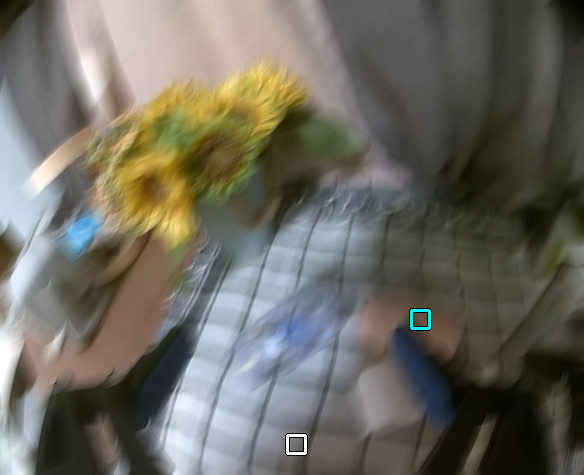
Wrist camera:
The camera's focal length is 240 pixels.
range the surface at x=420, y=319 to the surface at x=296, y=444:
18.5 centimeters
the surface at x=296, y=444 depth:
18.6 centimeters
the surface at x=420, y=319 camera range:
20.5 centimeters
